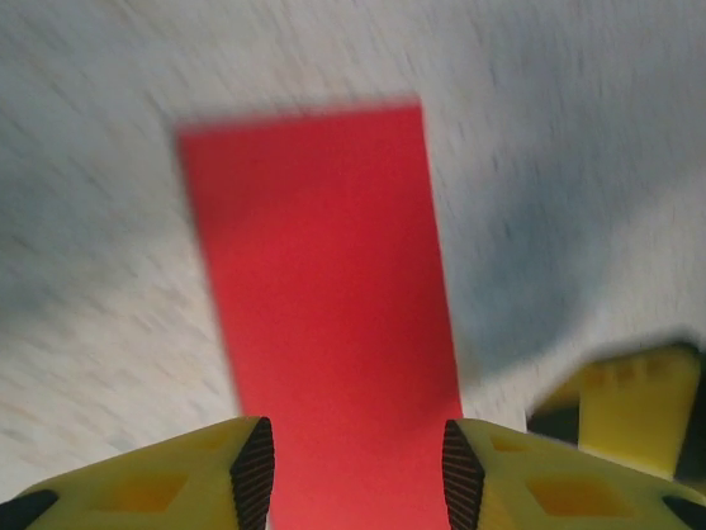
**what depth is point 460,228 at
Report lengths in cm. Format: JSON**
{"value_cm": 20.3}

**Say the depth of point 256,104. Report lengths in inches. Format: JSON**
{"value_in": 5.6}

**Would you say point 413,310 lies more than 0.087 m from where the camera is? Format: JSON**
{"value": true}

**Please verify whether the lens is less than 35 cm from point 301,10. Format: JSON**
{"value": true}

